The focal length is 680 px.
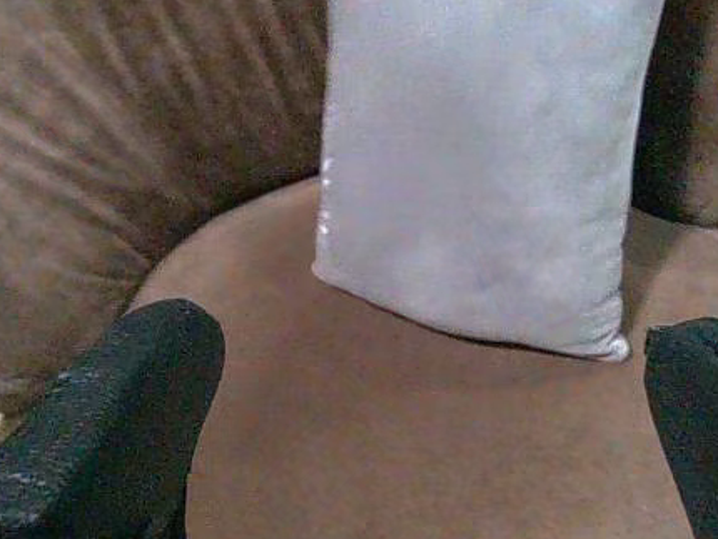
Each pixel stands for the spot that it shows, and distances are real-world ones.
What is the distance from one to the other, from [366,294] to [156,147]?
0.931 ft

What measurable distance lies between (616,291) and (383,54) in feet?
0.791

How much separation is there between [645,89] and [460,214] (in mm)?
183

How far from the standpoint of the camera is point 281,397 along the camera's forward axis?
1.838 feet

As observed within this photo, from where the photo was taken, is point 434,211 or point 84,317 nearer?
point 434,211

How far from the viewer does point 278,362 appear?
0.586 m

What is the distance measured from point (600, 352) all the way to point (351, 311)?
212 millimetres

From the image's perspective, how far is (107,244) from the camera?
27.77 inches

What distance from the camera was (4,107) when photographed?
62.5cm

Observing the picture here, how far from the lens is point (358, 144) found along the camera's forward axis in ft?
1.694

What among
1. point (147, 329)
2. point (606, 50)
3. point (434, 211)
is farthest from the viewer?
point (434, 211)

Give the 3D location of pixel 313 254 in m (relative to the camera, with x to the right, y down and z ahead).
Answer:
(-0.045, -0.014, 0.671)

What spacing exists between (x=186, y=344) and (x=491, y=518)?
0.426 m

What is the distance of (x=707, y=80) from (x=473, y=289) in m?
0.225

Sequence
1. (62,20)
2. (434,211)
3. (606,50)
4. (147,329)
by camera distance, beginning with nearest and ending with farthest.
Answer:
(147,329) < (606,50) < (434,211) < (62,20)

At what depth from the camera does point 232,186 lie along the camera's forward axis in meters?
0.761

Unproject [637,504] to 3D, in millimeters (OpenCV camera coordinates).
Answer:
(188, 159, 452)

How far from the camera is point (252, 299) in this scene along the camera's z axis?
2.138ft

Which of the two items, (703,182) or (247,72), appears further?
(247,72)

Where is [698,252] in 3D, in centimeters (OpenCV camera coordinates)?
(28.3, -1.4, 56.2)

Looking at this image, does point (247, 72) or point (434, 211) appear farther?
point (247, 72)

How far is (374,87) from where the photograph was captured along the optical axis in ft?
1.592

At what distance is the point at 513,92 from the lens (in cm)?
43.5
